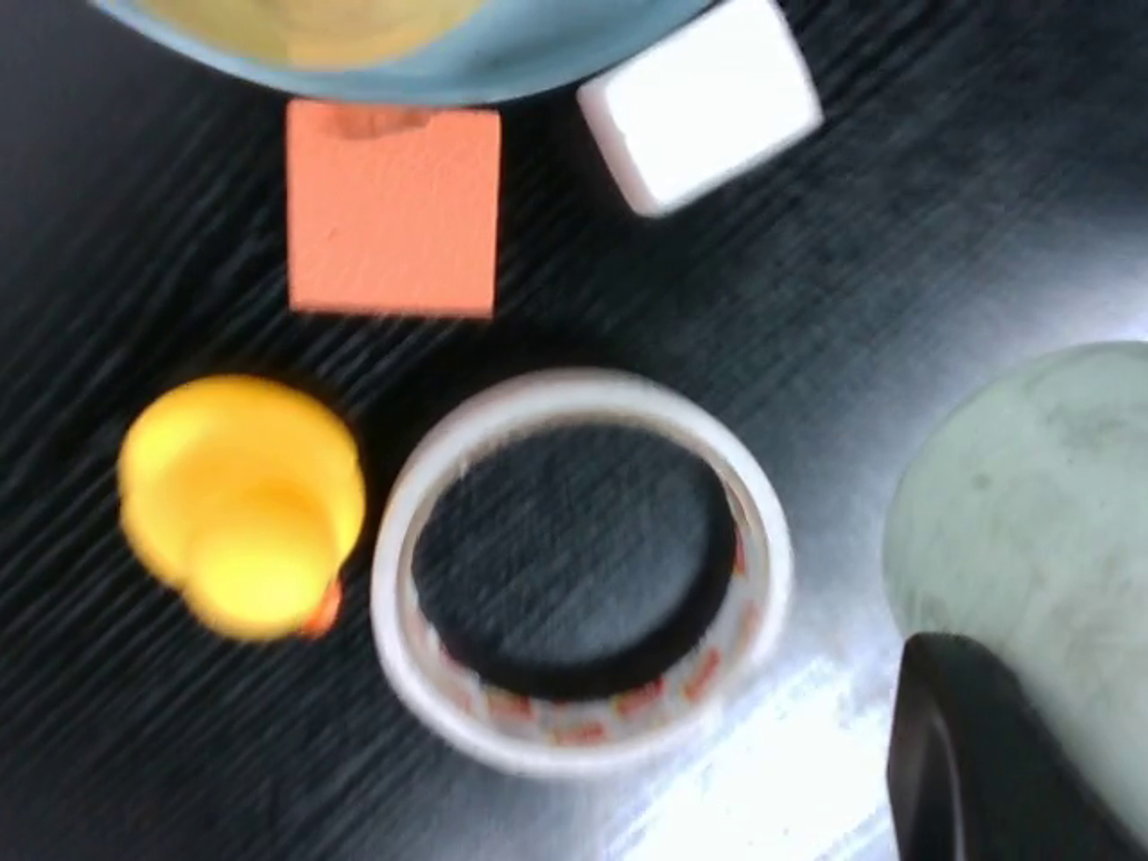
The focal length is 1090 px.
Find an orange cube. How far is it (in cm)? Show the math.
Location: (393, 207)
Edges: (286, 205), (498, 212)
Size in pixels = sqrt((498 - 286)^2 + (212 - 205)^2) = 212 px
Physical size: about 4.2 cm
Depth = focal length * physical size / size in pixels = 1090 * 4.2 / 212 = 21.6 cm
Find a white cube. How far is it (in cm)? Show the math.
Location: (704, 99)
Edges: (604, 158), (799, 51)
Size in pixels = sqrt((799 - 604)^2 + (158 - 51)^2) = 222 px
Physical size: about 4.5 cm
Depth = focal length * physical size / size in pixels = 1090 * 4.5 / 222 = 22.1 cm
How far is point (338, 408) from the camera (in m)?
0.249
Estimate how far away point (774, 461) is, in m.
0.268
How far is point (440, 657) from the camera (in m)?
0.257
